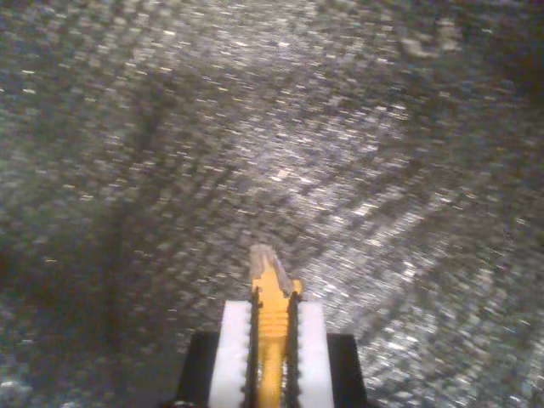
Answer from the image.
the point at 184,354 depth estimate (millimetres) = 304
camera depth of the point at 375,168 (millimetres) = 304
distance the black bubble-wrap mat at 357,153 to the point at 360,146 (millimetres) = 4
the point at 525,393 range from camera (millimetres) = 319
camera depth of the point at 446,252 (millimetres) = 309
